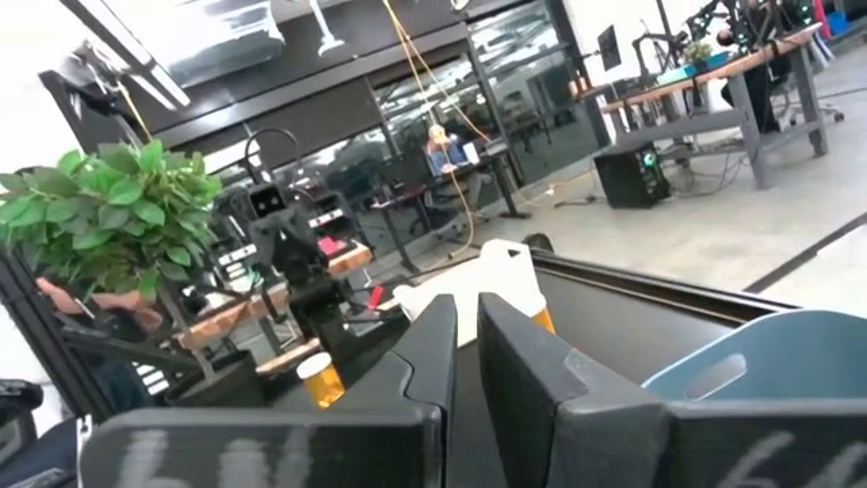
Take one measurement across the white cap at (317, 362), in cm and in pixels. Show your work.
True span ≈ 4.6 cm
Endpoints: (299, 373), (329, 356)
Span in pixels = √((329 − 299)² + (373 − 356)²) = 34 px
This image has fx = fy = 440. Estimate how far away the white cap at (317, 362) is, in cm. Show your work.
Distance from the camera = focal length × true span ÷ span in pixels = 440 × 4.6 ÷ 34 = 59.5 cm
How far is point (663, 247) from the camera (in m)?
2.694
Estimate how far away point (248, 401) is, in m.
0.597
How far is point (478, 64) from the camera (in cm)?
504.8
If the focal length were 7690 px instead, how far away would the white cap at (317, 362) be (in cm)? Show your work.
Distance from the camera = focal length × true span ÷ span in pixels = 7690 × 4.6 ÷ 34 = 1040.4 cm
